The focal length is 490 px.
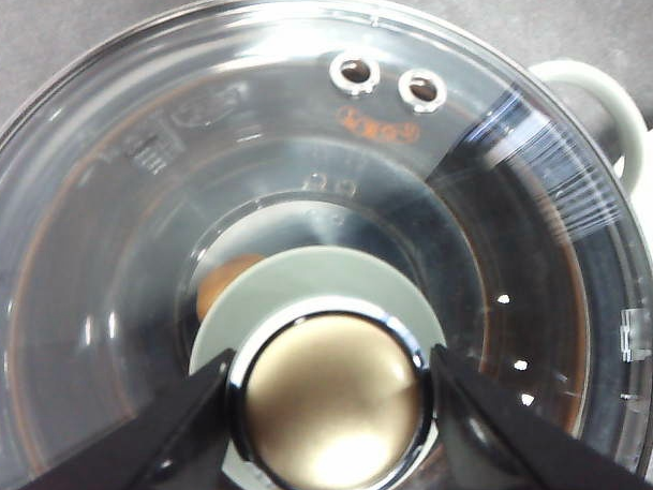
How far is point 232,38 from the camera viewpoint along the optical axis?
0.167 metres

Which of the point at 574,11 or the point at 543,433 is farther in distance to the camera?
the point at 574,11

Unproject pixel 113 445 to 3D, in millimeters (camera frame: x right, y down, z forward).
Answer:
(-35, 33, 81)

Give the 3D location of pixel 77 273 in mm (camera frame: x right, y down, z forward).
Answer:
(-99, 12, 198)

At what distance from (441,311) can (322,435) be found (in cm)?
17.1

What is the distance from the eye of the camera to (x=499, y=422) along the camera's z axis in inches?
3.39

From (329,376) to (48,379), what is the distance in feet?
0.450

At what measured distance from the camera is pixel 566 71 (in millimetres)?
187

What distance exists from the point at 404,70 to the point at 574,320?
11.8 cm

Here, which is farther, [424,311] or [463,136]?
[463,136]

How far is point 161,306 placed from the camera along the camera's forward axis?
24.9cm

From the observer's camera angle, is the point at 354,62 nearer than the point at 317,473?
No

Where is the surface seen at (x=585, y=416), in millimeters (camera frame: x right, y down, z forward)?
(99, 66, 185)

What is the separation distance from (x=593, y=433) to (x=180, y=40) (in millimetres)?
203

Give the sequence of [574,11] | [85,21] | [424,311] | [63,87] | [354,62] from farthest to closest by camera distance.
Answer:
[574,11], [85,21], [354,62], [63,87], [424,311]

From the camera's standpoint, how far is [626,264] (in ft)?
0.574

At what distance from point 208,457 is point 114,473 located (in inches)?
1.10

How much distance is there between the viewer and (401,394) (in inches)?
4.13

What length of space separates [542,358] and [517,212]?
6.6 centimetres

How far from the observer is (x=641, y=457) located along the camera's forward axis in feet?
0.555

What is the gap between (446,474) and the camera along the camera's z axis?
23.3 centimetres

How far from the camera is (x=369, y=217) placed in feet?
0.867

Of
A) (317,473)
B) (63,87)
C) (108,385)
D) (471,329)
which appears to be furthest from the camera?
(471,329)
